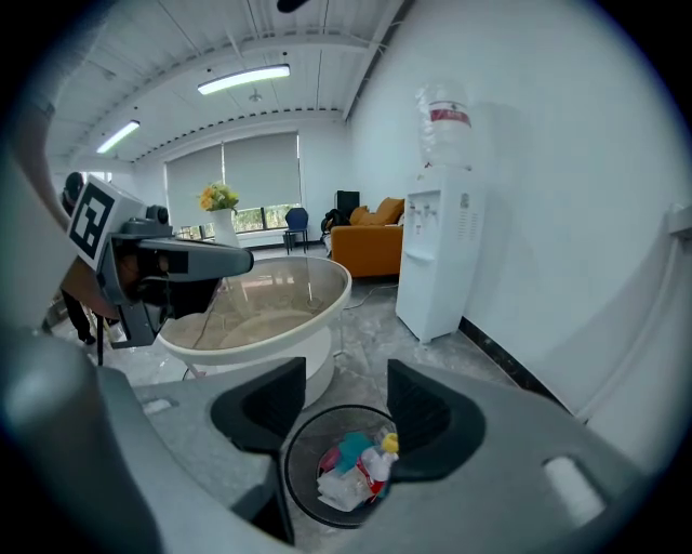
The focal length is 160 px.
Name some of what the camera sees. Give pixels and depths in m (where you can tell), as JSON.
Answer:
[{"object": "white bottle", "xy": [378, 460]}, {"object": "water dispenser", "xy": [439, 254]}, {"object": "trash bin", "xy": [287, 467]}, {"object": "orange sofa", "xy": [372, 248], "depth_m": 1.263}]

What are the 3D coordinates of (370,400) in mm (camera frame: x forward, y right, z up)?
(522, 83, -461)

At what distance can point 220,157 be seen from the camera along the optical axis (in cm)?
250.7

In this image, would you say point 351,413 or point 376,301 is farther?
point 376,301

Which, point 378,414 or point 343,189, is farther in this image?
point 343,189

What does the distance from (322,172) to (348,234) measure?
9.074ft

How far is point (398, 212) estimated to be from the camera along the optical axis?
134.9cm

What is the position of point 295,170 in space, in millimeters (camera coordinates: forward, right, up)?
(3060, -1130, 2312)

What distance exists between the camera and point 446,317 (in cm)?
76.7

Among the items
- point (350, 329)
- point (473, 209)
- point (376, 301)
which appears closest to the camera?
point (473, 209)

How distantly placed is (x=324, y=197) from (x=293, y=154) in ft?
3.919

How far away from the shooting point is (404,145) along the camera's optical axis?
116.1 cm

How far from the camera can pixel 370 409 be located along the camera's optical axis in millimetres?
478

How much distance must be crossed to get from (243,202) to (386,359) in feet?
13.067

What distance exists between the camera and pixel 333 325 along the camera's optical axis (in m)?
0.973

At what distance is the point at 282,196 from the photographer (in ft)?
10.559

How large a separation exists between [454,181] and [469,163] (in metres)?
0.184

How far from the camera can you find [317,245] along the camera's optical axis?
142.04 inches
